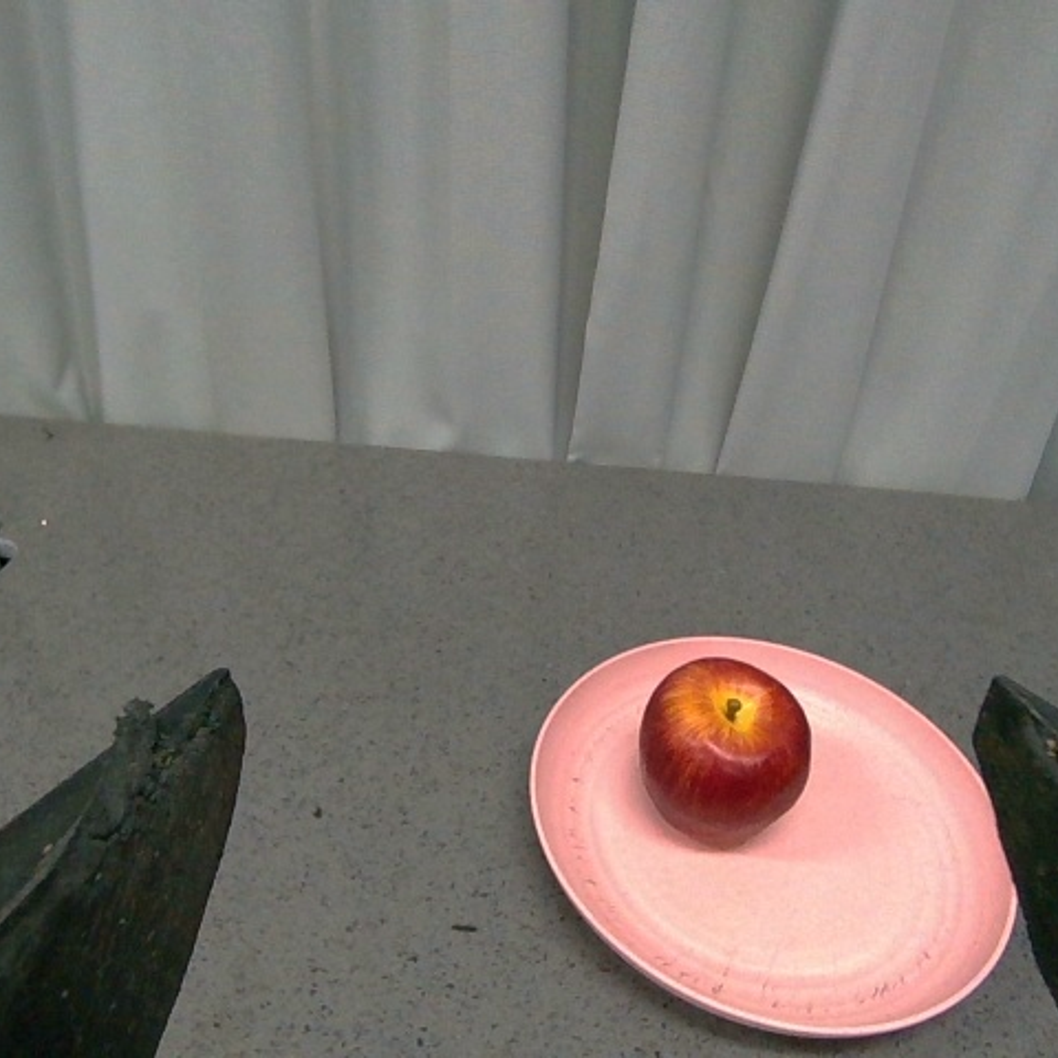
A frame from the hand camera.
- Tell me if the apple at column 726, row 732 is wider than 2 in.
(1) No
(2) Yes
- 2
